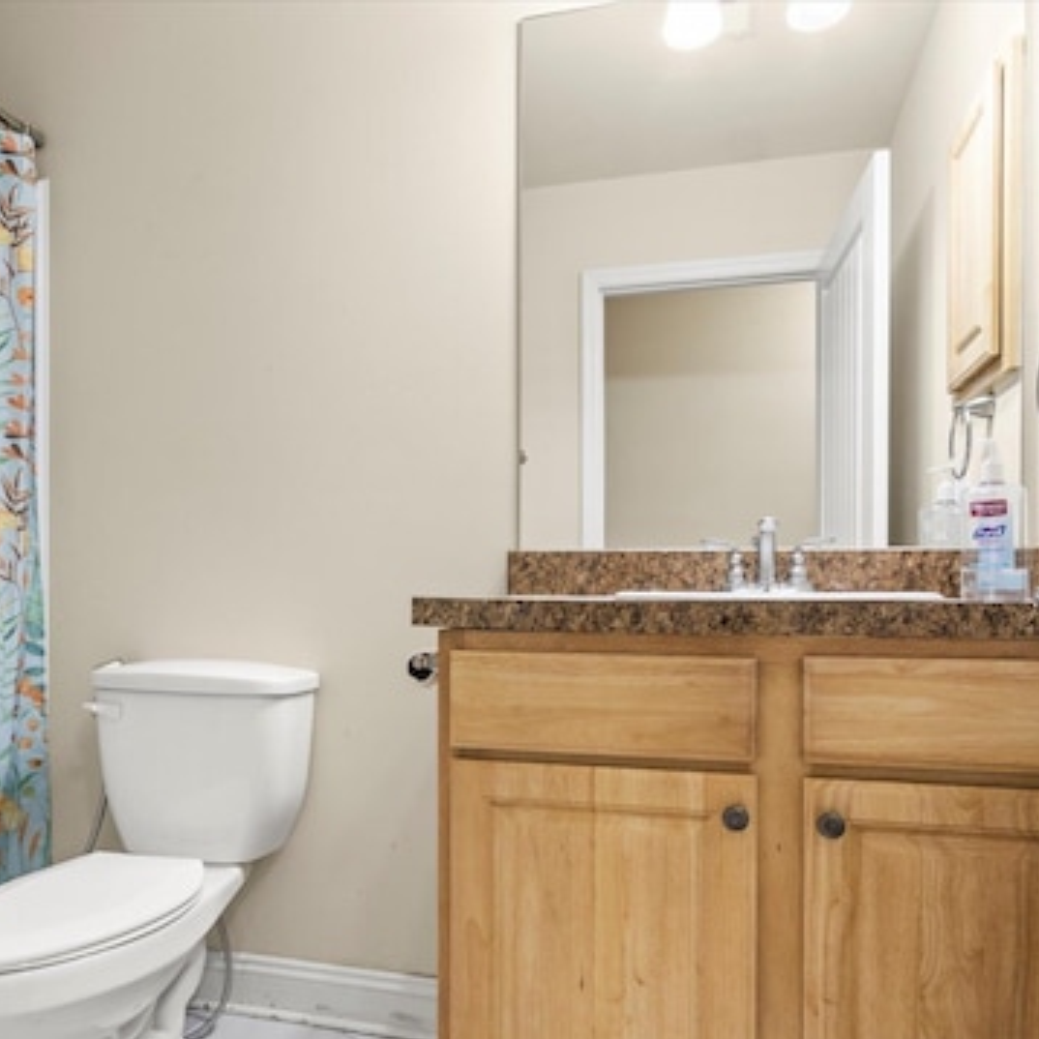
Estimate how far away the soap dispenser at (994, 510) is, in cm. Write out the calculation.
Endpoints: (992, 438), (992, 601)
Real size ≈ 22.8 cm
Size in the image = 601 - 438 = 163 px
Focal length ≈ 900 px
Distance from the camera = focal length · real size / size in the image = 900 · 22.8 / 163 = 125.9 cm
